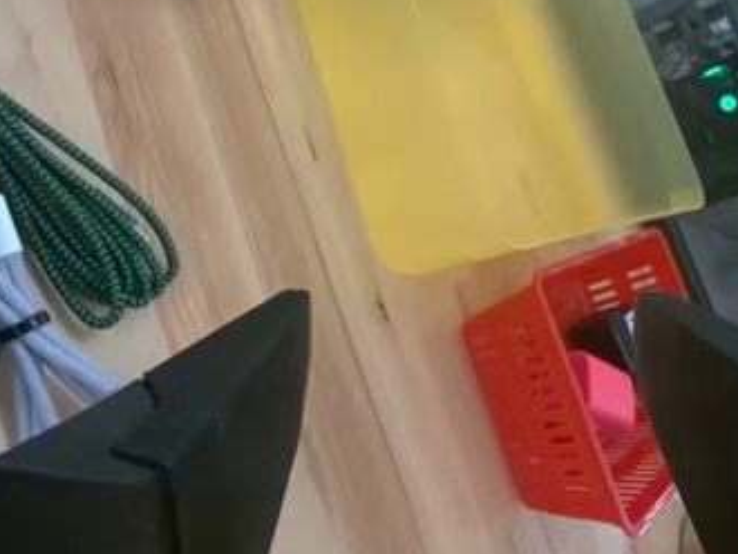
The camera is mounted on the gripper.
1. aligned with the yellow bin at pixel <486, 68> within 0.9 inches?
No.
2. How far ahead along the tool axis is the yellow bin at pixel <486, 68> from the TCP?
36.4 centimeters.
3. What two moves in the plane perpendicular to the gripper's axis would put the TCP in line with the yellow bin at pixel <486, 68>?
Right by 3.8 centimeters, then down by 3.4 centimeters.
